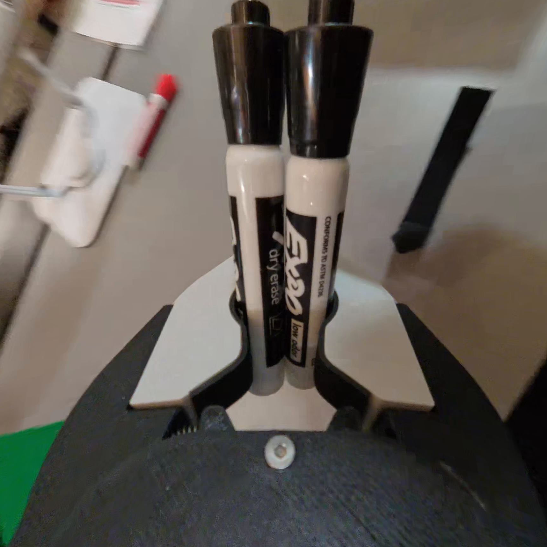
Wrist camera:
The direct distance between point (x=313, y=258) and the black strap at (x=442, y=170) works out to 183 mm.
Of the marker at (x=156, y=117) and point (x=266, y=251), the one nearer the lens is point (x=266, y=251).
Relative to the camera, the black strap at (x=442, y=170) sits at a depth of 193 mm.
